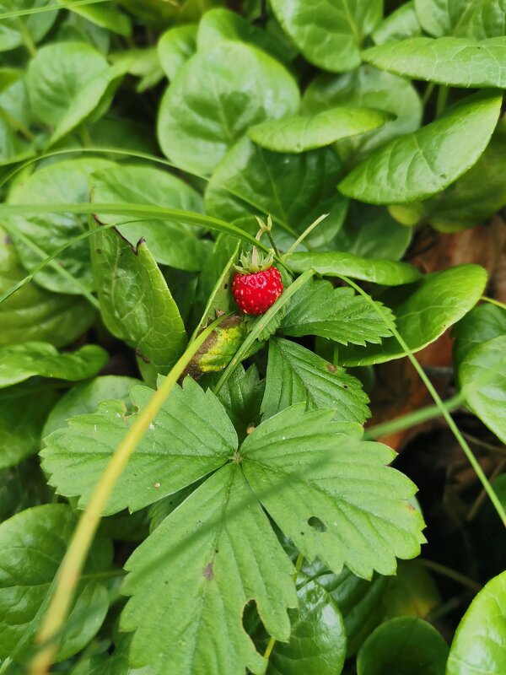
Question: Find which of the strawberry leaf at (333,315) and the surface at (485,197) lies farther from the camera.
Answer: surface at (485,197)

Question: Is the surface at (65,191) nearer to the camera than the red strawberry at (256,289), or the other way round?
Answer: red strawberry at (256,289)

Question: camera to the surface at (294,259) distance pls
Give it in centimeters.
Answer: 23.4

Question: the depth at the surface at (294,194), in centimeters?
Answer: 26.9

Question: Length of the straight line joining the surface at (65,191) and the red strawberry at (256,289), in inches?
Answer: 3.3

